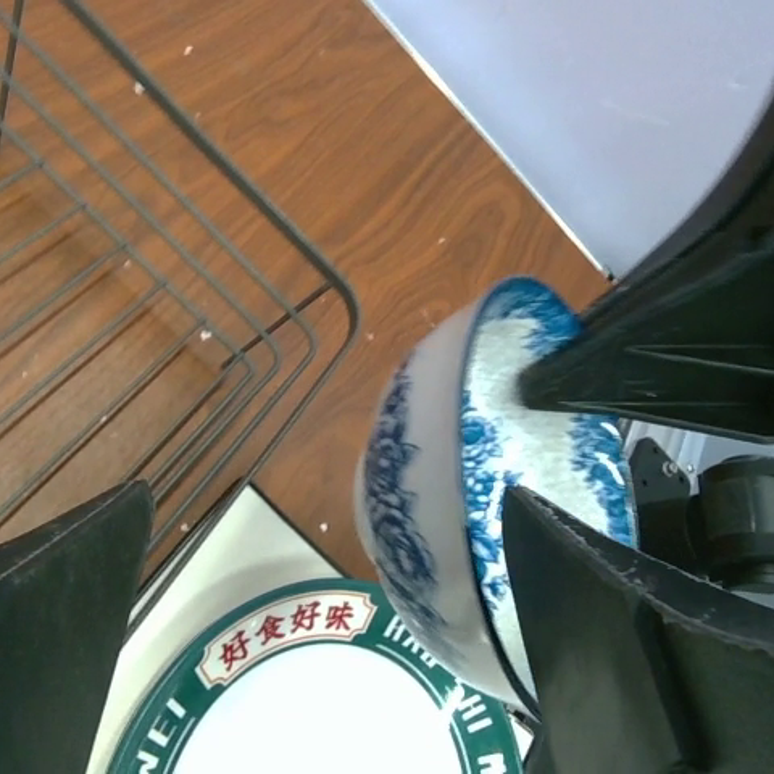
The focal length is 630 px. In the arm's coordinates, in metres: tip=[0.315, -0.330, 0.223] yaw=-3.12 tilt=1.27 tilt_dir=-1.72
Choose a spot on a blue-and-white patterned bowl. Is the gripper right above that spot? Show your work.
Blue-and-white patterned bowl: at (453, 439)
Spot straight below the gripper: (169, 561)
Offset right in the image ≈ 0.021 m
Offset up in the image ≈ 0.012 m
Image right, in the arm's axes = (cos(yaw), sin(yaw)) = (cos(-3.12), sin(-3.12)) = (-1.000, -0.022)
Image up, in the arm's axes = (-sin(yaw), cos(yaw)) = (0.022, -1.000)
Move = offset right · image right + offset up · image up = 0.021 · (-1.000, -0.022) + 0.012 · (0.022, -1.000) = (-0.021, -0.012) m
Target = tip + move = (0.315, -0.330) + (-0.021, -0.012) = (0.294, -0.342) m
Length of the move = √((-0.021)² + (-0.012)²) = 0.024 m
Lined up (within 0.02 m)? 0.024 ≥ 0.02, so no
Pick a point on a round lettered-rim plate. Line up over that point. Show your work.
Round lettered-rim plate: at (310, 678)
Spot straight below the gripper: (169, 561)
Offset right in the image ≈ 0.069 m
Offset up in the image ≈ -0.047 m
Image right, in the arm's axes = (cos(yaw), sin(yaw)) = (cos(-3.12), sin(-3.12)) = (-1.000, -0.022)
Image up, in the arm's axes = (-sin(yaw), cos(yaw)) = (0.022, -1.000)
Move = offset right · image right + offset up · image up = 0.069 · (-1.000, -0.022) + (-0.047) · (0.022, -1.000) = (-0.070, 0.045) m
Target = tip + move = (0.315, -0.330) + (-0.070, 0.045) = (0.245, -0.285) m
Length of the move = √((-0.070)² + 0.045²) = 0.083 m
Lined up before the move (within 0.02 m)? 0.083 ≥ 0.02, so no
